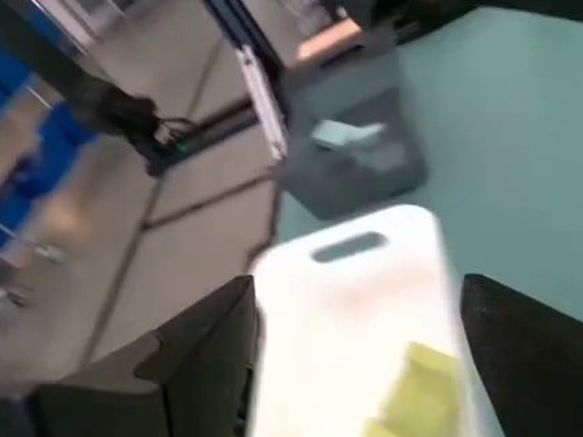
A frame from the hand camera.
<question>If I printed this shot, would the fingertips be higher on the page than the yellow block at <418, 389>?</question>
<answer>Yes.</answer>
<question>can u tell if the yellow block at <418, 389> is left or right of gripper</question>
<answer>Should be right.</answer>
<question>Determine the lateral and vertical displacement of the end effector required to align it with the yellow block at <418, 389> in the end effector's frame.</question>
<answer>Shift 0.058 metres to the right and 0.149 metres down.</answer>
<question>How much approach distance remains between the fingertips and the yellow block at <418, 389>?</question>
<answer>0.132 metres along the approach axis.</answer>
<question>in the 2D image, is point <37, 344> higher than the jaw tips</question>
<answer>No.</answer>
